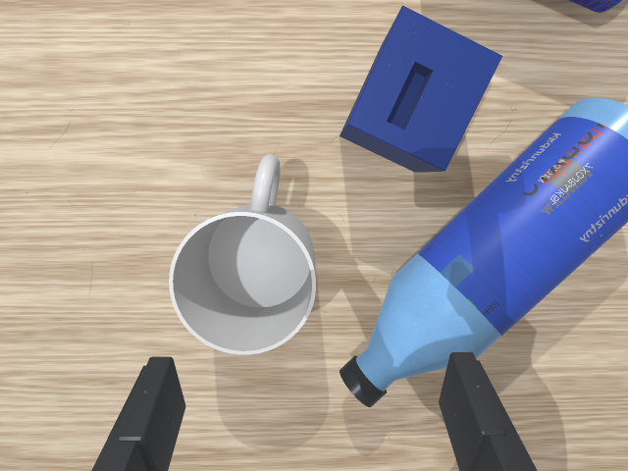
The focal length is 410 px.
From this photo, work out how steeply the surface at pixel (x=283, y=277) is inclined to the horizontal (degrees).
0 degrees

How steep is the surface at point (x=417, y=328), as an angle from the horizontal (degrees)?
36 degrees

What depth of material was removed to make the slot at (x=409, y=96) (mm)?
15 mm

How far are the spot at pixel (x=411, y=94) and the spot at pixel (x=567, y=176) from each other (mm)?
94 mm

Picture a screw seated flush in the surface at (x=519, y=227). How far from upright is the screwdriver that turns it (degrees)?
30 degrees

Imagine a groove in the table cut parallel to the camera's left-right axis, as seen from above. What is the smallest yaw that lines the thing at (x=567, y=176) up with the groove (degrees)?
45 degrees

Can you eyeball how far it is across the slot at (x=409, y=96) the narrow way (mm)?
11 mm

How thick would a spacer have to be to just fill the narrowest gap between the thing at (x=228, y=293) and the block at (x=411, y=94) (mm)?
41 mm

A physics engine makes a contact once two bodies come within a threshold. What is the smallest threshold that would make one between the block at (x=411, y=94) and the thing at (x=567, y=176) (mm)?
33 mm

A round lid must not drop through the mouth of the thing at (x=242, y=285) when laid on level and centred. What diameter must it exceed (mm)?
72 mm

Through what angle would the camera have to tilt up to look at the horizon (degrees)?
82 degrees

